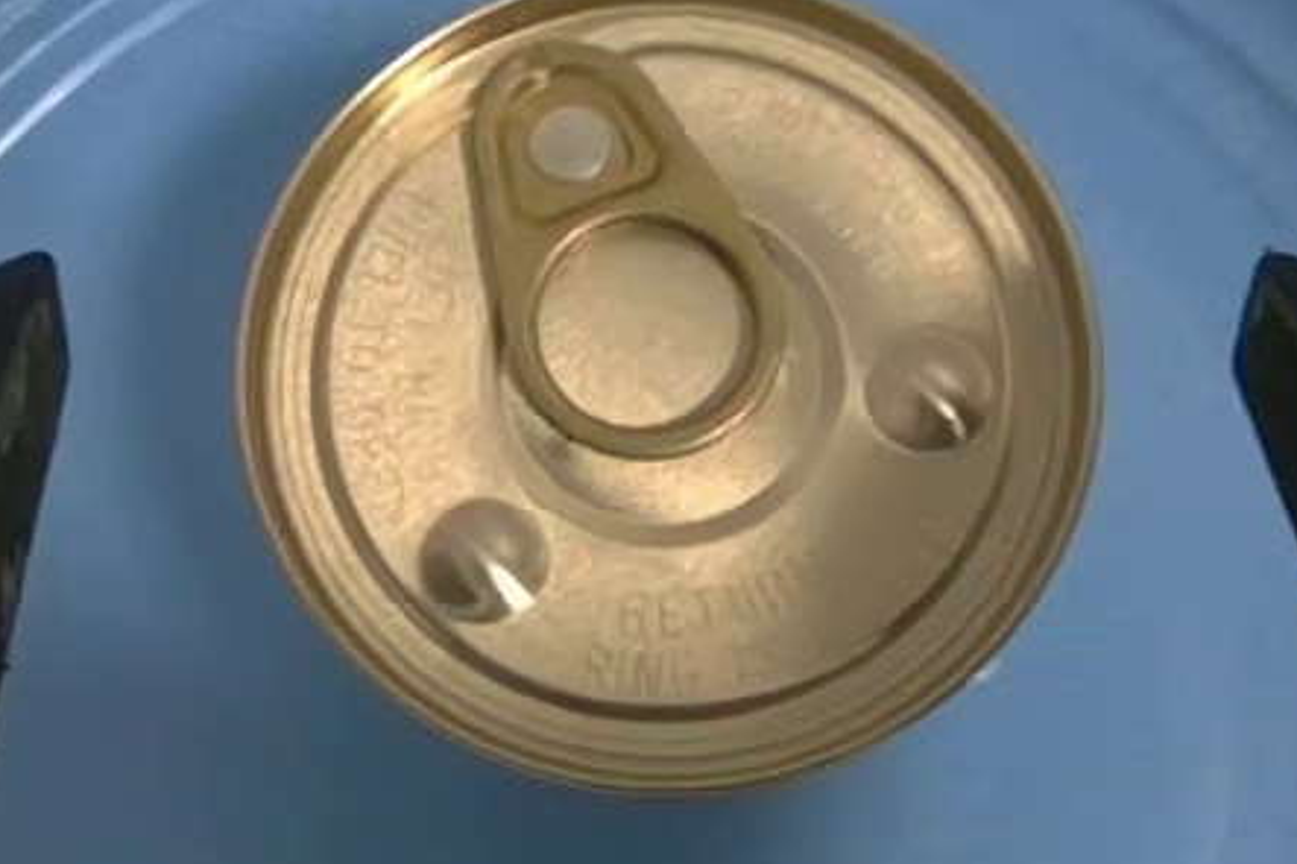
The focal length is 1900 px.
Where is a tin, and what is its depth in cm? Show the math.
Position in the image: (674, 320)
Endpoints: (241, 380), (1099, 380)
Span in the image = 1099 - 241 = 858 px
Real span ~ 6.8 cm
Distance from the camera = focal length * real span / span in the image = 1900 * 6.8 / 858 = 15.1 cm
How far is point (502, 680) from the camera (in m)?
0.146
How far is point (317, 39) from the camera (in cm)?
20.1
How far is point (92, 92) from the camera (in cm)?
19.9
